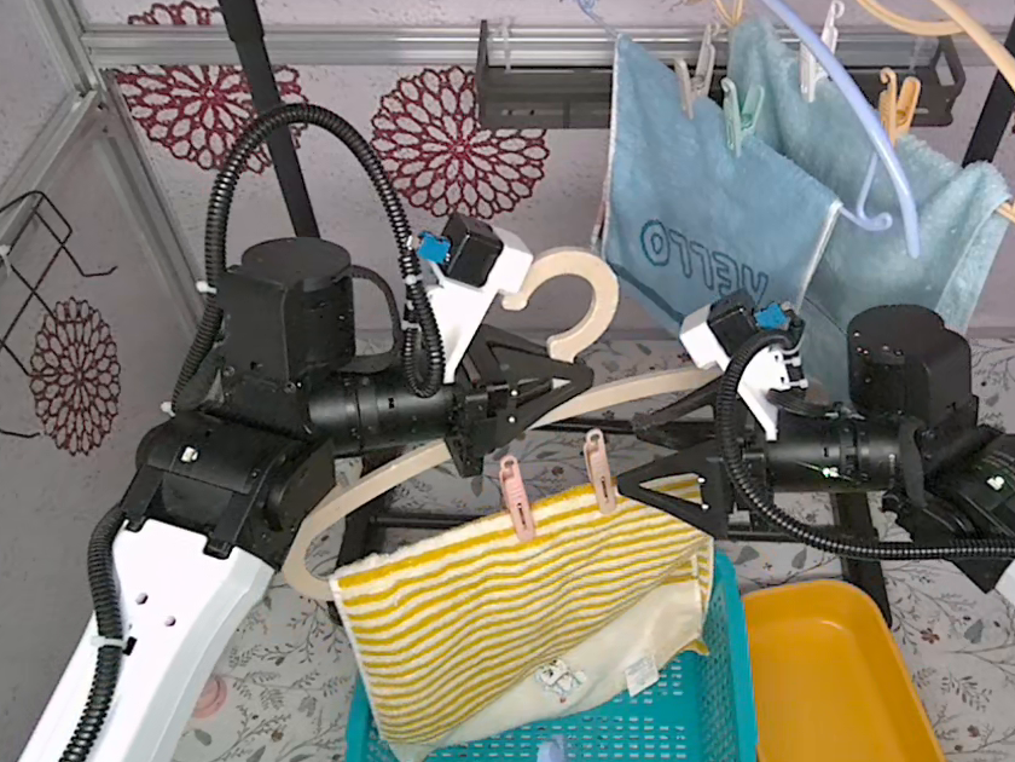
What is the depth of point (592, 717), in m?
0.895
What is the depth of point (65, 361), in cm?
95.3
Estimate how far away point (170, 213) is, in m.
1.111
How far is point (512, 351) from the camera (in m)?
0.573
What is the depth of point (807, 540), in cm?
47.1
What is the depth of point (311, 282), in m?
0.465
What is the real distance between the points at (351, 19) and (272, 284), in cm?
60.7
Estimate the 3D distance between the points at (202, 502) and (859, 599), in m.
0.668
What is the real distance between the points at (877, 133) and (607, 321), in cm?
21.0
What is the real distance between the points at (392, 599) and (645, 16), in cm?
64.8
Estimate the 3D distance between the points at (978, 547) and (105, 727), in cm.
45.5
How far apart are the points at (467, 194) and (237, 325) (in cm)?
68.7
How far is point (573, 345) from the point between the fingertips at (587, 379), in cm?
2.8
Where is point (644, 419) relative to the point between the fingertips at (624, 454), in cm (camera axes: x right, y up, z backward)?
1.5, 2.5, -2.0
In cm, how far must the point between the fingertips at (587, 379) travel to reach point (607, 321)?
4.5
